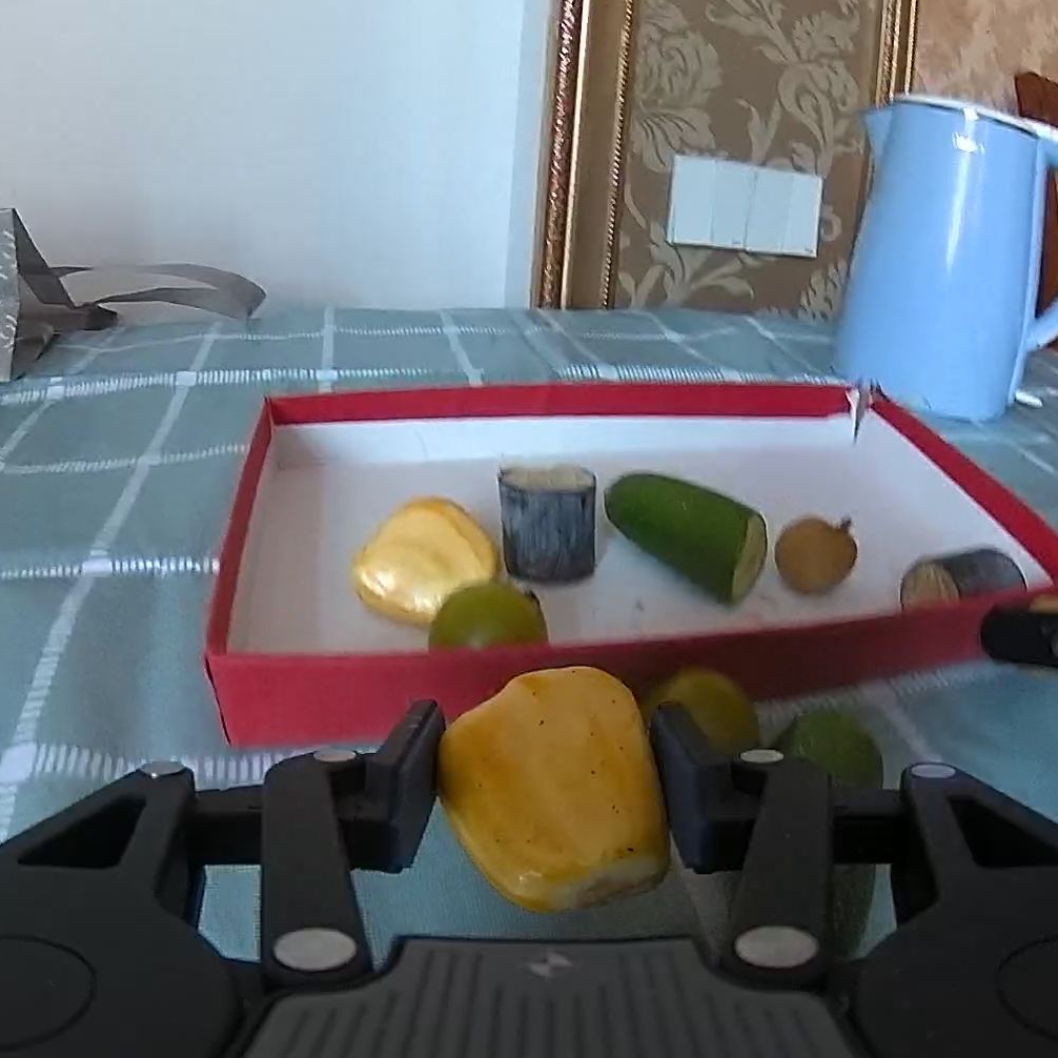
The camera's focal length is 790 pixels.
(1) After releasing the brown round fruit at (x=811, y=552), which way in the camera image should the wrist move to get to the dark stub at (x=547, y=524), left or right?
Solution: Left.
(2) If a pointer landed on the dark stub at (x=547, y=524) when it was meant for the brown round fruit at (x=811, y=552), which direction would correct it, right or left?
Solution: Right.
